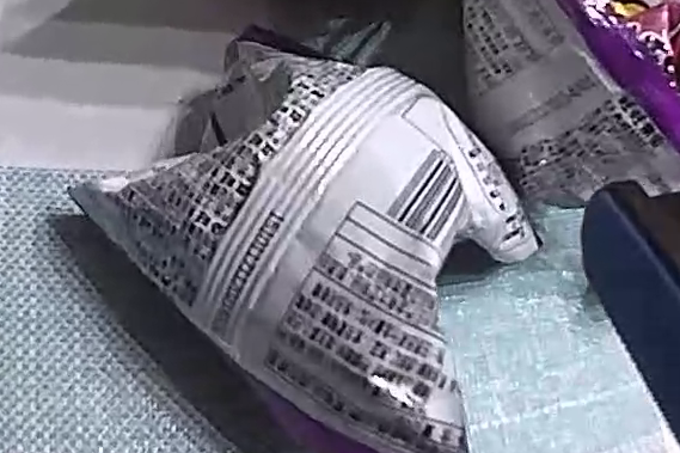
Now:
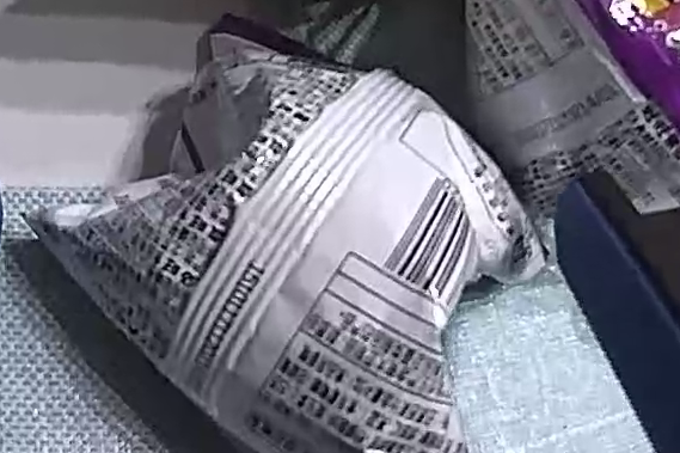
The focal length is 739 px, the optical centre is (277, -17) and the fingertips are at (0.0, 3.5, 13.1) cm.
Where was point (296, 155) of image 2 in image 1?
[312, 123]
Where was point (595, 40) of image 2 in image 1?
[575, 37]
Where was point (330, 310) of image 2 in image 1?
[339, 251]
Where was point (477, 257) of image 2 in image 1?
[468, 218]
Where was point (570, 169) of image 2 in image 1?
[556, 155]
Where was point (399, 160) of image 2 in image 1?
[401, 132]
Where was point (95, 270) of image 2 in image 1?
[134, 228]
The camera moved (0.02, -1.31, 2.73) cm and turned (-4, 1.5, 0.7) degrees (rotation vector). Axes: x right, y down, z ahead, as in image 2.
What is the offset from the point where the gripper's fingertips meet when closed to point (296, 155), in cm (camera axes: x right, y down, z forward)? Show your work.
In image 1: (312, 123)
Lens distortion: small
With the camera's turn undone = (312, 123) rotated by (4, -1.5, -0.7) degrees = (294, 70)
Disparity in y = 70 - 155 = -85 px
Pixels from centre = 70 - (-17) = 87 px
Depth = (focal length * move down - pixels from centre * move ahead) / disparity = (739 * (-1.31) - 87 * 2.73) / (-85) = (-968.09 - 237.51) / (-85) = -1205.6 / (-85) = 14.2 cm
Right of the camera = (x - centre x) * depth / focal length = (296 - 277) * 14.2 / 739 = 0.4 cm
Down from the camera = (y - centre y) * depth / focal length = (155 - (-17)) * 14.2 / 739 = 3.3 cm
From the fingertips = (right, down, depth) - fingertips = (0.4, 3.3, 14.2) - (0.0, 3.5, 13.1) = (0.4, -0.2, 1.1) cm
Would closing now pinch that exact spot? maybe
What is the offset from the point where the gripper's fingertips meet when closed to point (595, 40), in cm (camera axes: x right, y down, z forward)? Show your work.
In image 1: (575, 37)
Lens distortion: large, but it has little effect on this depth
With the camera's turn undone = (575, 37) rotated by (4, -1.5, -0.7) degrees = (552, -18)
Disparity in y = -18 - 40 = -58 px
Pixels from centre = -18 - (-17) = -1 px
Depth = (focal length * move down - pixels from centre * move ahead) / disparity = (739 * (-1.31) - (-1) * 2.73) / (-58) = (-968.09 - (-2.73)) / (-58) = -965.36 / (-58) = 16.6 cm
Right of the camera: about 7.7 cm
Down from the camera: about 1.4 cm
From the fingertips = (right, down, depth) - fingertips = (7.7, 1.4, 16.6) - (0.0, 3.5, 13.1) = (7.7, -2.1, 3.5) cm
Would closing now pinch that exact spot? no
